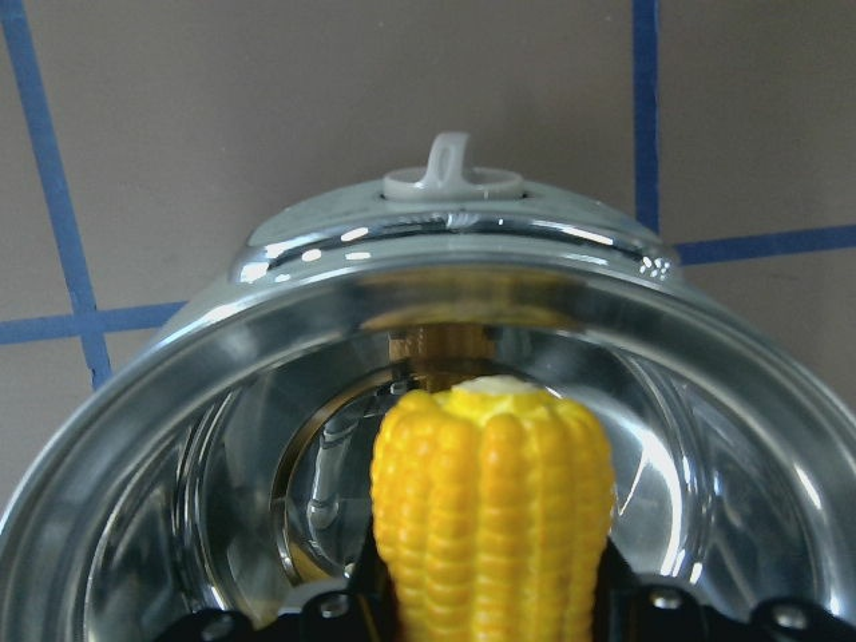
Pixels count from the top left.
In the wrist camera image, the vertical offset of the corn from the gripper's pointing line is thirty-three millimetres up.
